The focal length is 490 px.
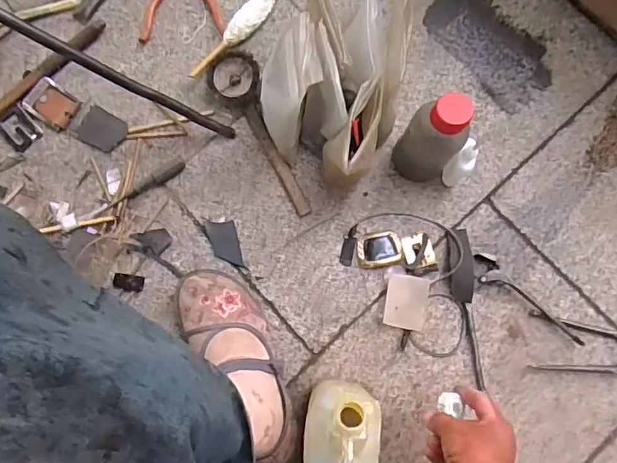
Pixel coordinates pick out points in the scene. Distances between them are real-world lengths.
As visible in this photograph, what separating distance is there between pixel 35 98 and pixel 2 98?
0.161 feet

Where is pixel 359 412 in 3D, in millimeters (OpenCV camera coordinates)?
(44, 159, 437)

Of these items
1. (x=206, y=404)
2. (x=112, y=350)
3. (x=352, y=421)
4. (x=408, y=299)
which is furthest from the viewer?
(x=408, y=299)

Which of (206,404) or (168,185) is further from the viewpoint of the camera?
(168,185)

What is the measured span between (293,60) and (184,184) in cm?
21.8

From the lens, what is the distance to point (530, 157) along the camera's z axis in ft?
2.19

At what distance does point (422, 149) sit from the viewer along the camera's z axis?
57.5 cm

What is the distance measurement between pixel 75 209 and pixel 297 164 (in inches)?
11.78

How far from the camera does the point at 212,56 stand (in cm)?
65.4

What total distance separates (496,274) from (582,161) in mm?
199

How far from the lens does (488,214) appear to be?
65.2 centimetres

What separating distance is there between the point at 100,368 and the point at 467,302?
0.46 meters

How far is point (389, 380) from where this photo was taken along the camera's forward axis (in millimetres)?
610

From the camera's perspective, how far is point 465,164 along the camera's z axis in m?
0.60

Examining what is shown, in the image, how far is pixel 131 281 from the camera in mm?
616

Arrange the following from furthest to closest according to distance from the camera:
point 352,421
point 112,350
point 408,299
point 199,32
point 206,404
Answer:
point 199,32 → point 408,299 → point 352,421 → point 206,404 → point 112,350

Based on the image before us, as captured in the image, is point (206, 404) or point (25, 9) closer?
point (206, 404)

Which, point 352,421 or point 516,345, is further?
point 516,345

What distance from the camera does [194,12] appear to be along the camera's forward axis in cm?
68.7

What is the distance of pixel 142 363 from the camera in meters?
0.32

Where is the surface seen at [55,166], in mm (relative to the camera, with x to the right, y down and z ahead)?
(-339, -87, 646)

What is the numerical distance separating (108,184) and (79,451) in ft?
1.45

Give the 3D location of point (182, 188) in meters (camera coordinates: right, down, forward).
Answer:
(-0.168, -0.057, 0.647)
